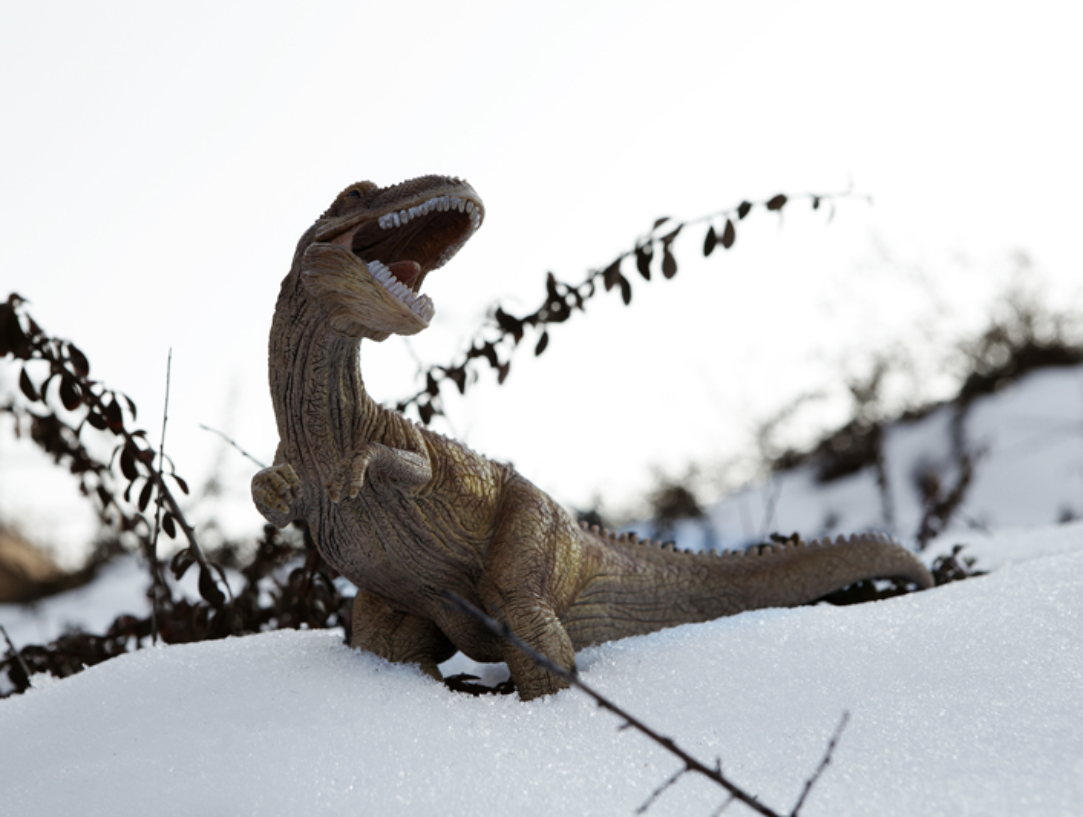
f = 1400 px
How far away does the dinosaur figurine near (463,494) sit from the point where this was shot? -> around 20.6 in
